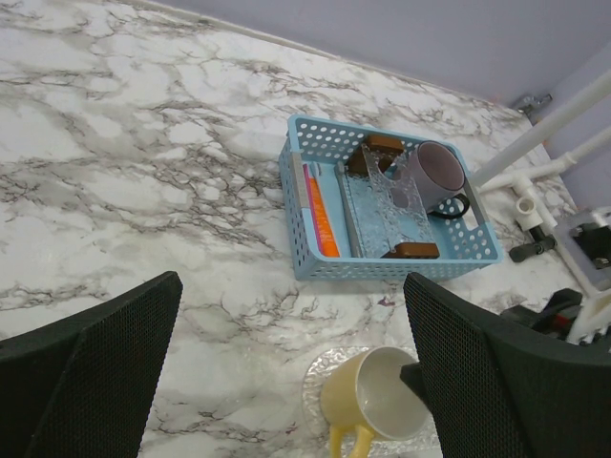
depth of the spot at pixel (429, 325): 12.2 cm
range to the spot at pixel (297, 55): 69.1 cm
more distant of the spot at pixel (276, 395) / the spot at pixel (503, 30): The spot at pixel (503, 30)
spatial distance the spot at pixel (276, 395) to the spot at pixel (78, 252): 25.5 cm
depth at the spot at pixel (478, 372): 8.7 cm
